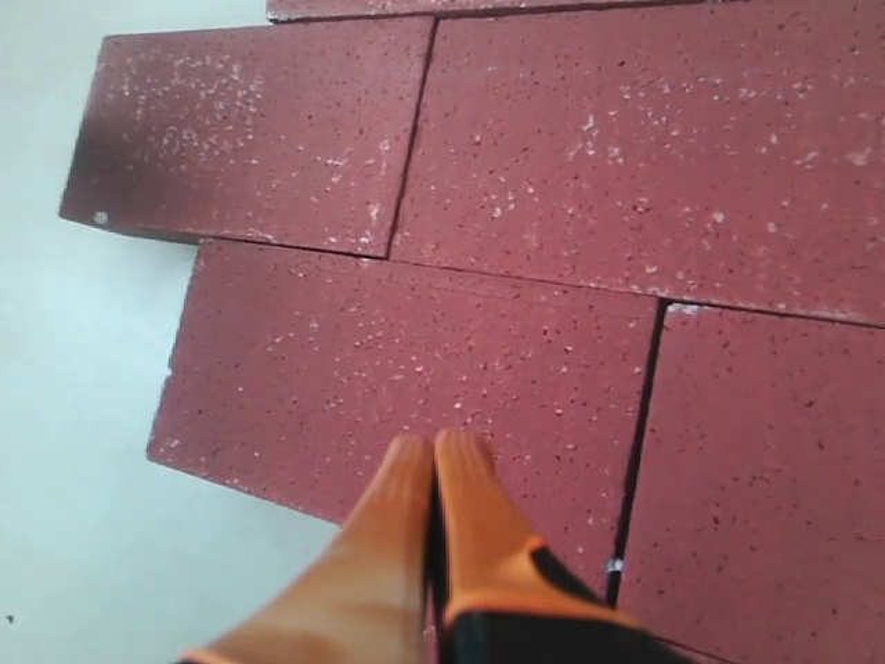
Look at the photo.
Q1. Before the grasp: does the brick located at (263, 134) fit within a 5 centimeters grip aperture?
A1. No

